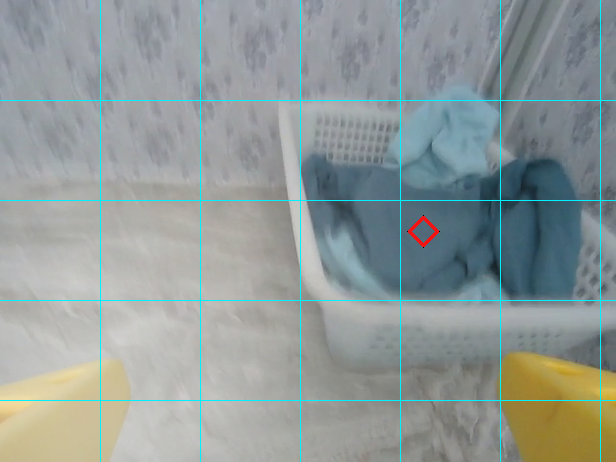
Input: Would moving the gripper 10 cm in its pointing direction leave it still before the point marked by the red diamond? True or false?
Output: true
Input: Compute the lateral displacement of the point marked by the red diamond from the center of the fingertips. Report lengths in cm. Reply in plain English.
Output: That's 9.7 cm right.
